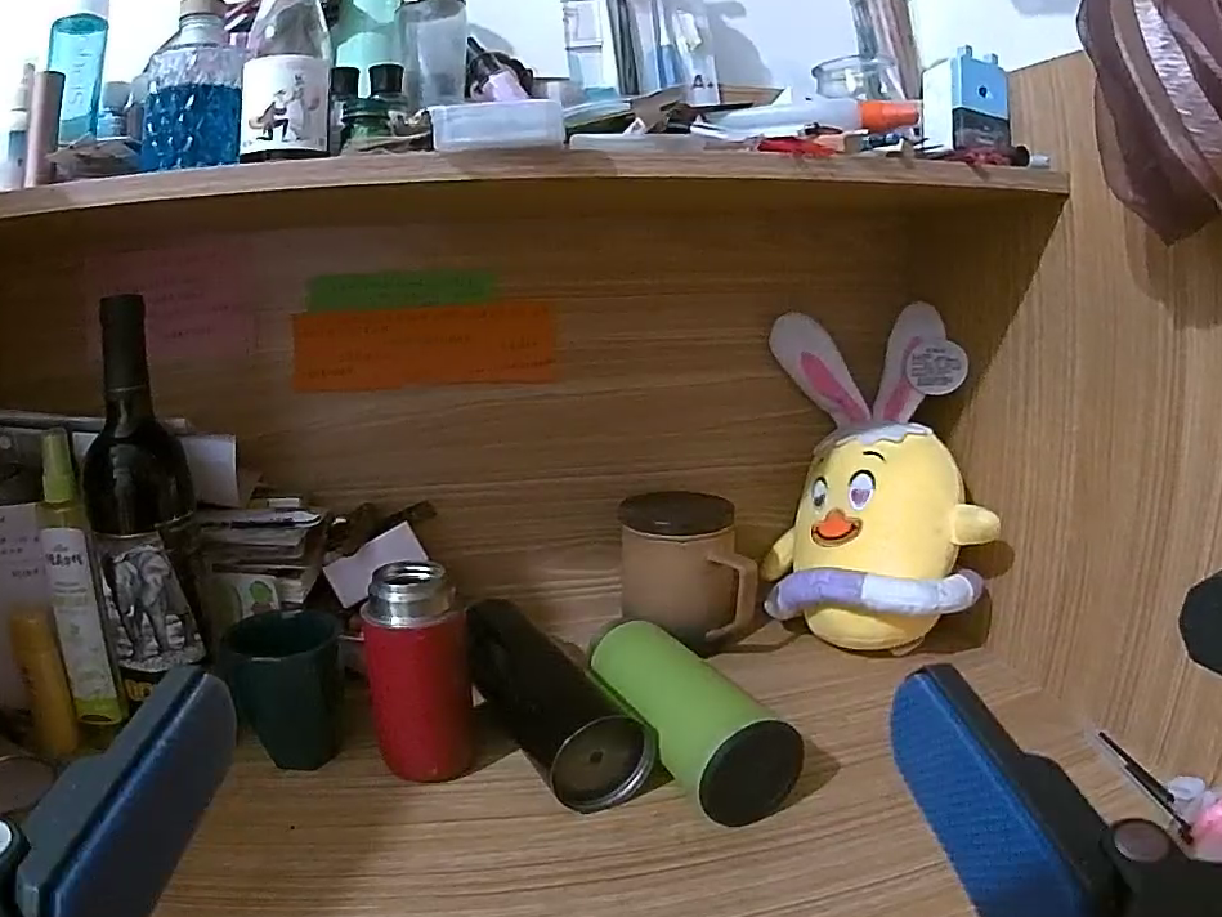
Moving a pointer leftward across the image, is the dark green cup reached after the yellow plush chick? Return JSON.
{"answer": "yes"}
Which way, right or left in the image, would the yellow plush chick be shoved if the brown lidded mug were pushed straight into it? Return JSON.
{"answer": "right"}
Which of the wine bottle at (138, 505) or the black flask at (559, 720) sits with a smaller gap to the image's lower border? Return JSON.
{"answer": "the black flask"}
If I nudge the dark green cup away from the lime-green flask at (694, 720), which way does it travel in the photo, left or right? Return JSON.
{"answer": "left"}
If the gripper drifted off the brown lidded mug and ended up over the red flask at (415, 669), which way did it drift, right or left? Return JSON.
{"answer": "left"}
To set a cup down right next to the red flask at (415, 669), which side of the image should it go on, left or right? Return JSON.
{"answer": "left"}
